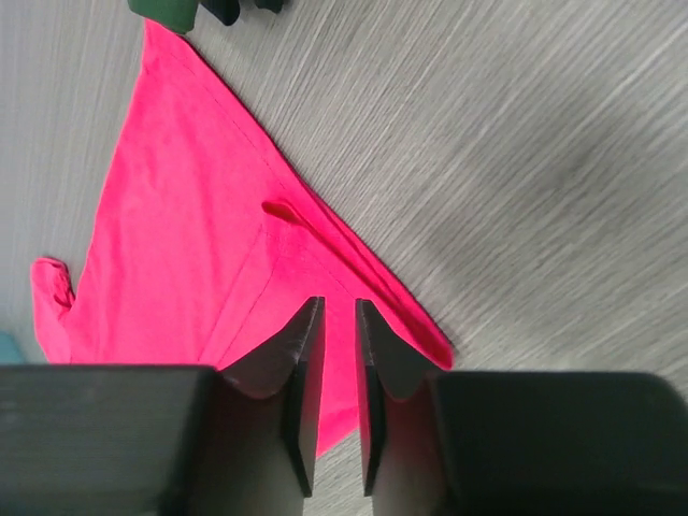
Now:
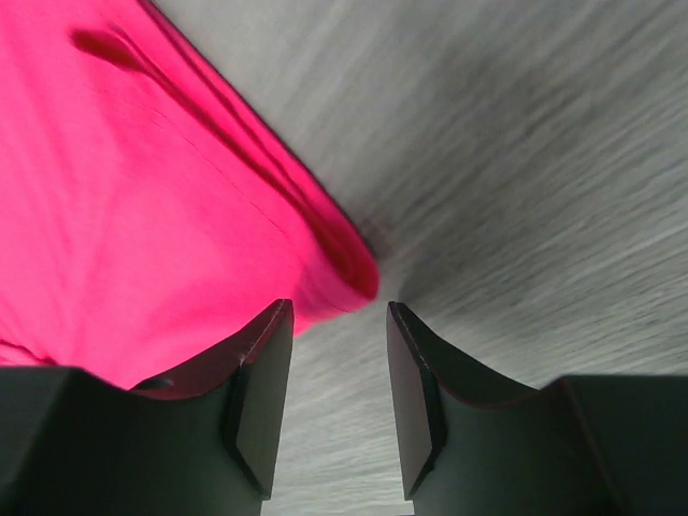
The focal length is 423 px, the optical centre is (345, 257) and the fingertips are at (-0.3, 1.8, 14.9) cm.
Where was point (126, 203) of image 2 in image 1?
[262, 308]
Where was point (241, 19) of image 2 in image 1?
[364, 198]
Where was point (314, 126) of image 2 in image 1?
[407, 257]
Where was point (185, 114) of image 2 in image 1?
[322, 248]
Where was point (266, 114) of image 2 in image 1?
[377, 251]
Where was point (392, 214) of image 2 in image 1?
[459, 314]
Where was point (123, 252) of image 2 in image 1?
[249, 344]
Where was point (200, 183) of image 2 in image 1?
[322, 291]
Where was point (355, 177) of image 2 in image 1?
[434, 290]
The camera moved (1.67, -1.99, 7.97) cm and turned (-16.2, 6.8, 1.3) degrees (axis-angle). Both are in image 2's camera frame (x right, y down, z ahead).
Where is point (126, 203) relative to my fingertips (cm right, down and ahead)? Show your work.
Same point in image 1: (262, 308)
Lens distortion: small
Corrected for the turn = (262, 308) rotated by (16.2, -6.8, -1.3) degrees = (207, 190)
Parallax in x = 207 − 126 = 81 px
Pixels from centre = 207 − 345 = -138 px
Depth = (focal length × move right − pixels from centre × move ahead) / parallax = (423 × 1.67 − (-138) × 7.97) / 81 = (706.41 − (-1099.86)) / 81 = 1806.27 / 81 = 22.3 cm
Right of the camera ≈ -11.7 cm
Down from the camera ≈ -2.9 cm
Offset = (right, down, depth) − fingertips = (-11.7, -2.9, 22.3) − (-0.3, 1.8, 14.9) = (-11.4, -4.7, 7.4) cm
Between the fingers? no
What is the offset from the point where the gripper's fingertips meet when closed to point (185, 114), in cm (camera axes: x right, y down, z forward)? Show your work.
Same point in image 1: (322, 248)
Lens distortion: small
Corrected for the turn = (322, 248) rotated by (16.2, -6.8, -1.3) degrees = (267, 124)
Parallax in x = 267 − 185 = 82 px
Pixels from centre = 267 − 345 = -78 px
Depth = (focal length × move right − pixels from centre × move ahead) / parallax = (423 × 1.67 − (-78) × 7.97) / 82 = (706.41 − (-621.66)) / 82 = 1328.07 / 82 = 16.2 cm
Right of the camera = (x − centre x) × depth / focal length = (185 − 345) × 16.2 / 423 = -6.1 cm
Down from the camera = (y − centre y) × depth / focal length = (114 − 257) × 16.2 / 423 = -5.5 cm
Offset = (right, down, depth) − fingertips = (-6.1, -5.5, 16.2) − (-0.3, 1.8, 14.9) = (-5.8, -7.3, 1.3) cm
Between the fingers? no
